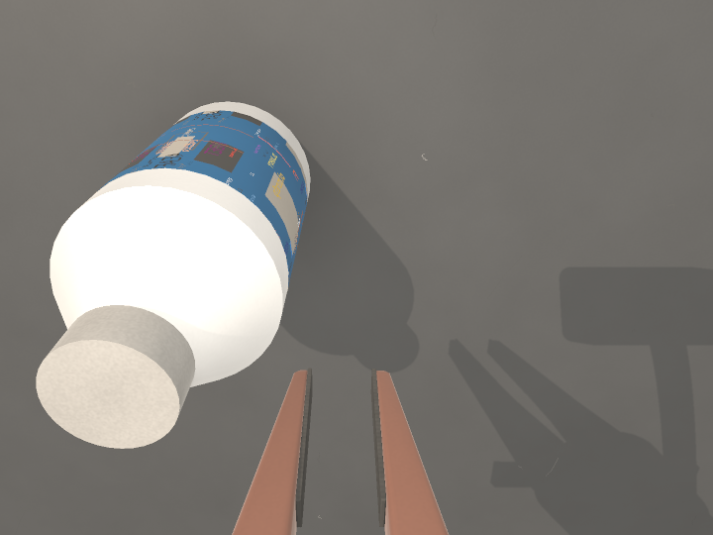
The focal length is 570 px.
[INFO] Image up/down needed from the tool axis for the bottle: up
[INFO] the spot at pixel (77, 482) alignment move from the gripper's centerline (cm; count right and up as positive): -16, -17
[INFO] axial distance tip to the spot at pixel (633, 532) (cm): 12
[INFO] up-down alignment to the spot at pixel (336, 518), tool frame (cm; use signs: + is up): -20
[INFO] vertical error from the gripper axis to the spot at pixel (633, 532), wrist view (cm; positive means up): -21
